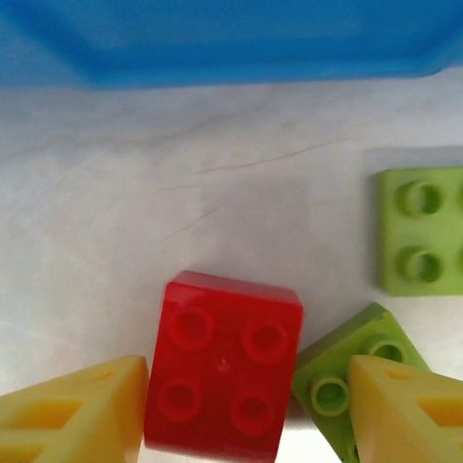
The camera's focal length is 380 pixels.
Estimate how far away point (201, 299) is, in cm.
8.2
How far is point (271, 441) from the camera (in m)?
0.083
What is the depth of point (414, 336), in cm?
10.2
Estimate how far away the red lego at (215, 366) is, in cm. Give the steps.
Real span: about 3.0 cm
Opposite edges: (155, 356), (290, 379)
Span in pixels = sqrt((290 - 155)^2 + (379 - 356)^2) = 137 px
Depth = focal length * real span / span in pixels = 380 * 3.0 / 137 = 8.3 cm
